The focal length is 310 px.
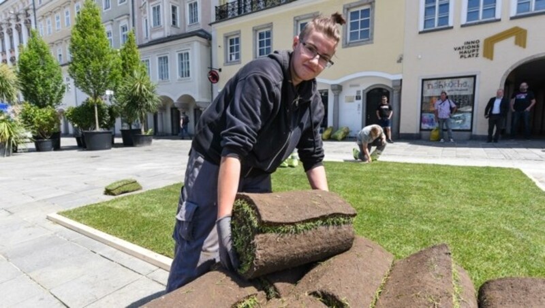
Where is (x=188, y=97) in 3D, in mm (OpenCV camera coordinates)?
(-6009, -4014, 22078)

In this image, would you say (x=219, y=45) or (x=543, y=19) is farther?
(x=219, y=45)

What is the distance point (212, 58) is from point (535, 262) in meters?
20.3

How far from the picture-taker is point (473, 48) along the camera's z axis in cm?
1225

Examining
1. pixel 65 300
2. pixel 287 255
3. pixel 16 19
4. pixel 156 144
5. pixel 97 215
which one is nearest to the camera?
pixel 287 255

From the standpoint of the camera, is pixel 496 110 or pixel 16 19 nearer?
pixel 496 110

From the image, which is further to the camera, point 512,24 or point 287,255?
point 512,24

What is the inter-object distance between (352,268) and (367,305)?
17 cm

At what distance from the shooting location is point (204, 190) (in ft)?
4.91

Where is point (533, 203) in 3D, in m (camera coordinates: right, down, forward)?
(3.42, 0.65, 4.05)

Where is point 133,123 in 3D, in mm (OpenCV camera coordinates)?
(-7233, -1574, 16047)

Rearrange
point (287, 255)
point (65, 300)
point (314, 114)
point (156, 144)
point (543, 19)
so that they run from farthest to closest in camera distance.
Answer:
point (156, 144)
point (543, 19)
point (65, 300)
point (314, 114)
point (287, 255)

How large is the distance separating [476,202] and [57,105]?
60.4ft

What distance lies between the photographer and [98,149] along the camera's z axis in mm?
14039

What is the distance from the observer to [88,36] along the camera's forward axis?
44.5 feet

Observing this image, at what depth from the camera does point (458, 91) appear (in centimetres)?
1285

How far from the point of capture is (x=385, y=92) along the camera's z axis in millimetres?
14758

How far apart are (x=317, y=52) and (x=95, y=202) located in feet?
16.1

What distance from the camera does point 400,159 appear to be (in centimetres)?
838

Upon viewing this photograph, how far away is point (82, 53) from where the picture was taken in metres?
13.7

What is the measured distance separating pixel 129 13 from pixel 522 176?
27879mm

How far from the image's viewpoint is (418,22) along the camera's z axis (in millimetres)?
13180

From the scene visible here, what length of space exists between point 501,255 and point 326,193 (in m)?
2.20
